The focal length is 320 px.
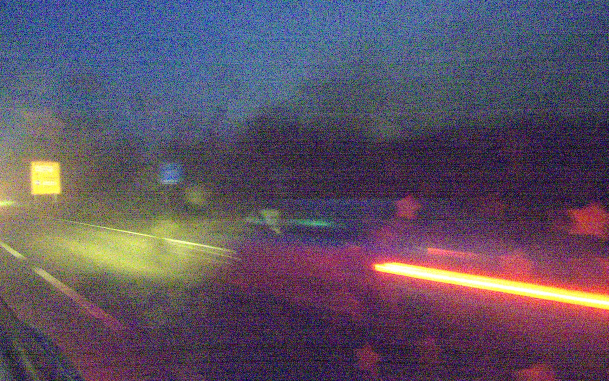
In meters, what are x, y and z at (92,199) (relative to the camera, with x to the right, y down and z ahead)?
(-20.11, 1.00, 30.74)

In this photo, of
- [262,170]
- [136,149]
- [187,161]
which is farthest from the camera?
[136,149]

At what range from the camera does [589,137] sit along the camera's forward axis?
9.00m

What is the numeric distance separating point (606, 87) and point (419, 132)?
5379mm

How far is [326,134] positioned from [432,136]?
524cm

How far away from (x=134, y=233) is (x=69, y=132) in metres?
48.4

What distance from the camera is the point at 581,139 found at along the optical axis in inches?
319

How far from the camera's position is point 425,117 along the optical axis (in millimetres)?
12519

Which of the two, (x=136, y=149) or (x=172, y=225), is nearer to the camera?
(x=172, y=225)

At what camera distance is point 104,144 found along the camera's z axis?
142 feet

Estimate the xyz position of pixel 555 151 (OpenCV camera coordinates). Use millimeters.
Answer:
(6957, -1000, 8613)

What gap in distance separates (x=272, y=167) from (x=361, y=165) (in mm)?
6091

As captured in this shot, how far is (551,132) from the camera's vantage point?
8969 millimetres

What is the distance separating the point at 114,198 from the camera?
28.5 m

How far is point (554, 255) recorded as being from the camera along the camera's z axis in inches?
89.6

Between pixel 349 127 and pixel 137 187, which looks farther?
pixel 137 187

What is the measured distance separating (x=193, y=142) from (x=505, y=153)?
21345 millimetres

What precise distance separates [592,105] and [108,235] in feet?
51.3

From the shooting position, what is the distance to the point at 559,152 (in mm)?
8662

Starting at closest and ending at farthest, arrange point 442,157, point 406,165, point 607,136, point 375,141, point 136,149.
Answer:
point 607,136
point 442,157
point 406,165
point 375,141
point 136,149

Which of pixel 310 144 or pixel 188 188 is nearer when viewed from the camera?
pixel 310 144

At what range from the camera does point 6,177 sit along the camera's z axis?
33.0m

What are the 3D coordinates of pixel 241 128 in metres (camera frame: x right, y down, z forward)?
(-3.76, -3.80, 20.28)
